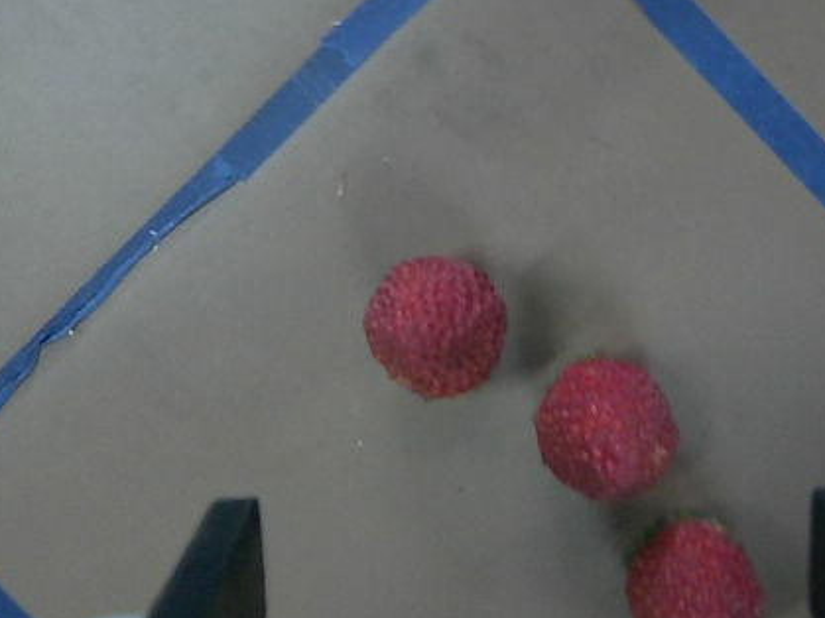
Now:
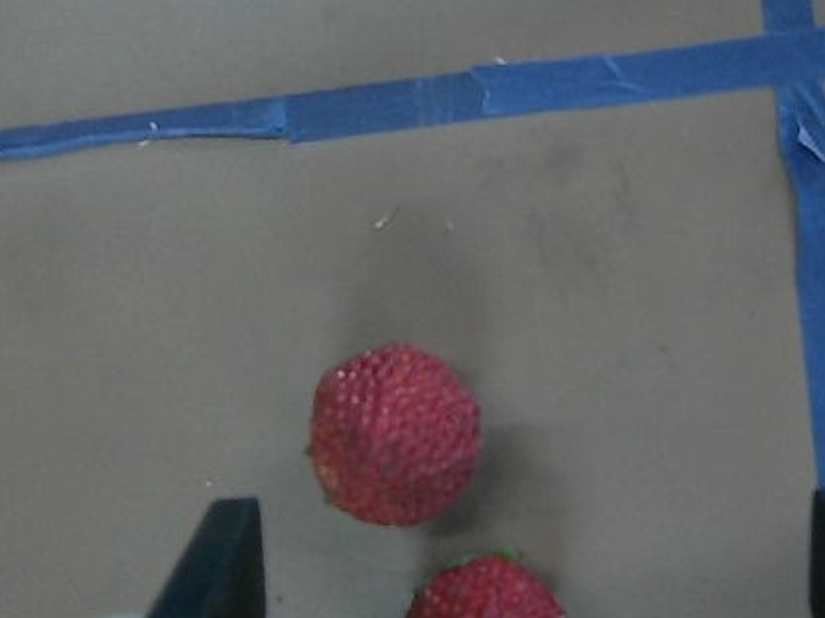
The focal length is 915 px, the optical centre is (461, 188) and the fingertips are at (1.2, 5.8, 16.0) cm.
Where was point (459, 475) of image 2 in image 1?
[492, 323]
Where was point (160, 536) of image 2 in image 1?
[357, 499]
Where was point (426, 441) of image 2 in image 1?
[442, 315]
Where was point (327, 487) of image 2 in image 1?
[413, 389]
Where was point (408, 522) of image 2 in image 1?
[480, 376]
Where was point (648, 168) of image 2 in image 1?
[489, 19]
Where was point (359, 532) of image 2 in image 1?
[482, 408]
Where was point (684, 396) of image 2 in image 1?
[630, 160]
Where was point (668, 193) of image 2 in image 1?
[515, 27]
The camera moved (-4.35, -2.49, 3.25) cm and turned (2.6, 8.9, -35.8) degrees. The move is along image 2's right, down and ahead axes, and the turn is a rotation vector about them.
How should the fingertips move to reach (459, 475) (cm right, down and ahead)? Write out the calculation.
In image 1: (492, 323)
Lens distortion: small
Without the rotation = (492, 323) rotated by (-2.6, -8.9, 35.8) degrees = (258, 314)
Disparity in x = 258 − 459 = -201 px
Pixels from centre = 258 − 461 = -203 px
Depth = (focal length × move right − pixels from centre × move ahead) / disparity = (915 × (-4.35) − (-203) × 3.25) / (-201) = (-3980.25 − (-659.75)) / (-201) = -3320.5 / (-201) = 16.5 cm
Right of the camera = (x − centre x) × depth / focal length = (459 − 461) × 16.5 / 915 = 0.0 cm
Down from the camera = (y − centre y) × depth / focal length = (475 − 188) × 16.5 / 915 = 5.2 cm
From the fingertips = (right, down, depth) − fingertips = (0.0, 5.2, 16.5) − (1.2, 5.8, 16.0) = (-1.2, -0.6, 0.5) cm
Between the fingers? maybe
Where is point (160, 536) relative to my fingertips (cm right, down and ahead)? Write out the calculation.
In image 1: (357, 499)
Lens distortion: small
Without the rotation = (357, 499) rotated by (-2.6, -8.9, 35.8) degrees = (28, 386)
Disparity in y = 386 − 536 = -150 px
Pixels from centre = 386 − 188 = 198 px
Depth = (focal length × move down − pixels from centre × move ahead) / disparity = (915 × (-2.49) − 198 × 3.25) / (-150) = (-2278.35 − 643.5) / (-150) = -2921.85 / (-150) = 19.5 cm
Right of the camera = (x − centre x) × depth / focal length = (160 − 461) × 19.5 / 915 = -6.4 cm
Down from the camera = (y − centre y) × depth / focal length = (536 − 188) × 19.5 / 915 = 7.4 cm
From the fingertips = (right, down, depth) − fingertips = (-6.4, 7.4, 19.5) − (1.2, 5.8, 16.0) = (-7.6, 1.6, 3.5) cm
Between the fingers? no
